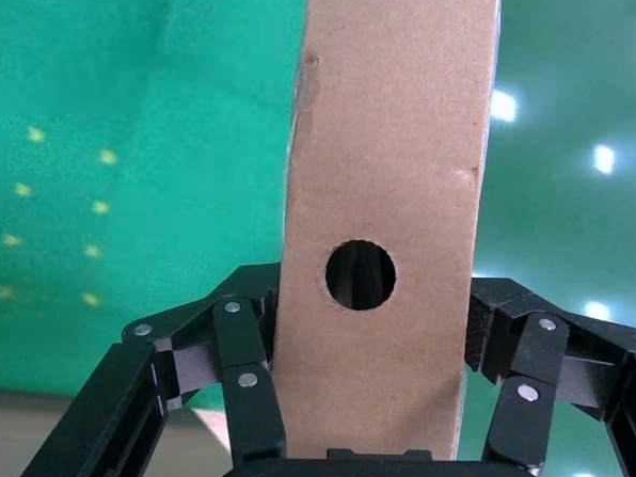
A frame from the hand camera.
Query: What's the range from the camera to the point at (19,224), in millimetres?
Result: 480 millimetres
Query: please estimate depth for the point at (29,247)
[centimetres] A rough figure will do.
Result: 48 centimetres
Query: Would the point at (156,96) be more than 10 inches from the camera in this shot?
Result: yep
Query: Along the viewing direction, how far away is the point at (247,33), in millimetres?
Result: 598 millimetres
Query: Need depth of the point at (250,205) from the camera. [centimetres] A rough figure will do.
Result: 58 centimetres
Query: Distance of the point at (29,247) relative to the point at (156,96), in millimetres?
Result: 214 millimetres
